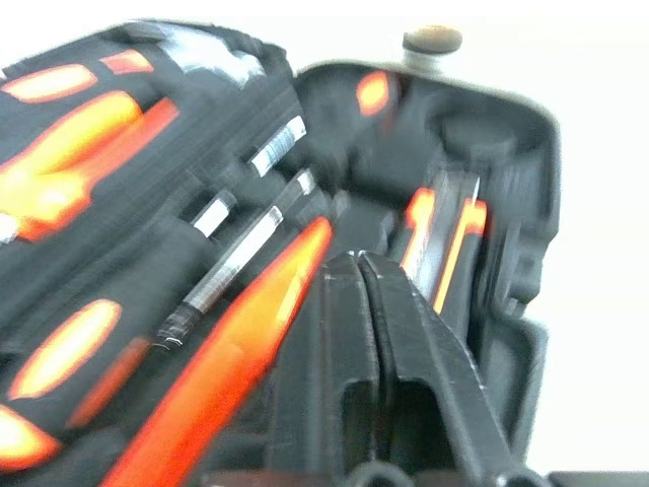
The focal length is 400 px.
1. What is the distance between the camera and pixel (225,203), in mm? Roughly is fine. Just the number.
184
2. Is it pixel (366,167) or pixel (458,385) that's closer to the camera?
pixel (458,385)
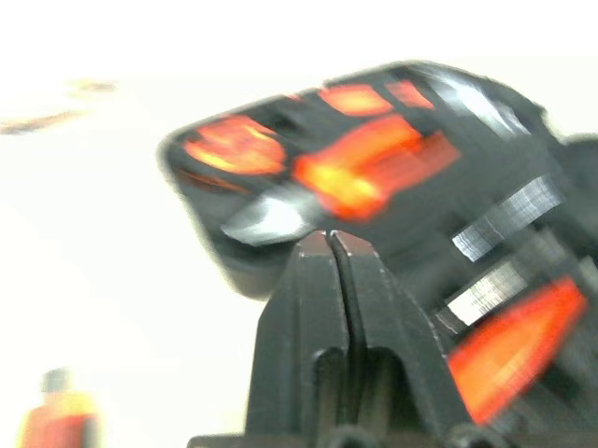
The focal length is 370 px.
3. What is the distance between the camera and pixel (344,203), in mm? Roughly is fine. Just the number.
191
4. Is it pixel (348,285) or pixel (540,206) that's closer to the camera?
pixel (348,285)
